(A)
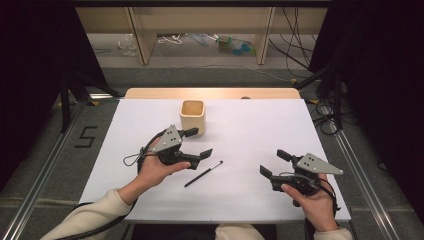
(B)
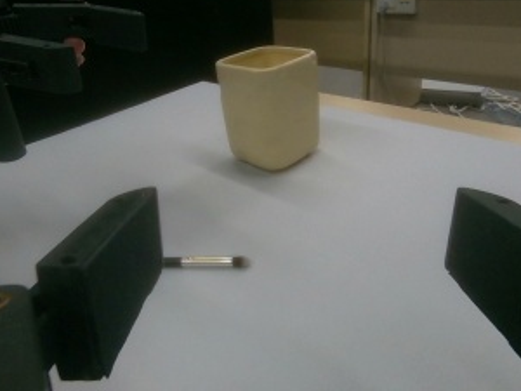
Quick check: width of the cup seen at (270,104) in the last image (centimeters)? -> 9.9 cm
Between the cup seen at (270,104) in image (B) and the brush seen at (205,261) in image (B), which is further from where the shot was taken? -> the cup
